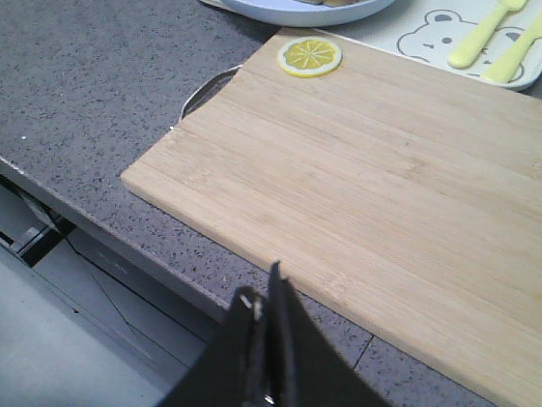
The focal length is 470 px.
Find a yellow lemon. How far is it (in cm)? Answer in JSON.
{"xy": [310, 56], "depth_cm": 43.5}
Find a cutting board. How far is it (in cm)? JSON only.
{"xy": [400, 182], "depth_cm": 34.0}
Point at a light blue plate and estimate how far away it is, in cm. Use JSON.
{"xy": [286, 13], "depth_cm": 44.7}
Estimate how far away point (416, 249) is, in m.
0.304
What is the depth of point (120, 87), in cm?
46.0
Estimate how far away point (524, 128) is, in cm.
36.3
